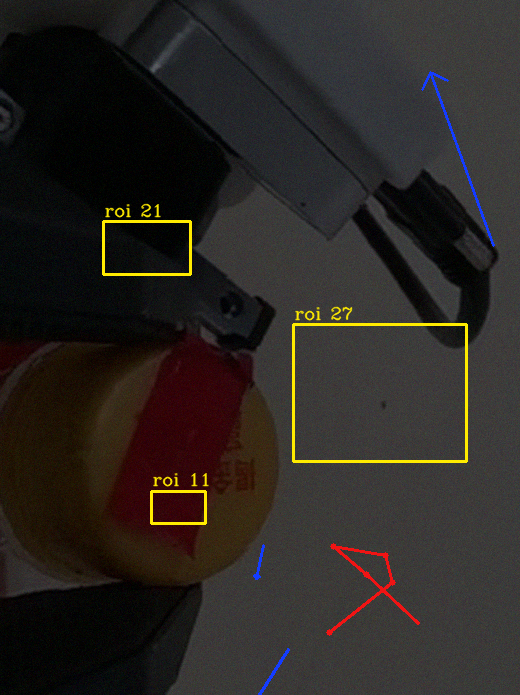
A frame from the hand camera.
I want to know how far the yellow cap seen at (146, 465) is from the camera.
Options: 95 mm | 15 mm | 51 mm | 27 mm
95 mm
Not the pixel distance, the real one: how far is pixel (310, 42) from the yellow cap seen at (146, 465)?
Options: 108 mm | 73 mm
73 mm
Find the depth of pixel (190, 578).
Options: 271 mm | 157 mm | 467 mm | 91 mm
91 mm
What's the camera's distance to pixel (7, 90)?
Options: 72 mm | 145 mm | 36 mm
145 mm
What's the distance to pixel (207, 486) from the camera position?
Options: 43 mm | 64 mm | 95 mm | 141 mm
95 mm
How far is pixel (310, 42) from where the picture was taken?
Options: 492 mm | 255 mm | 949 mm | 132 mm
132 mm
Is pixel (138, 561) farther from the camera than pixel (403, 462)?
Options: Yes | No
No
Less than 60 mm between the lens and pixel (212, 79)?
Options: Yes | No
No
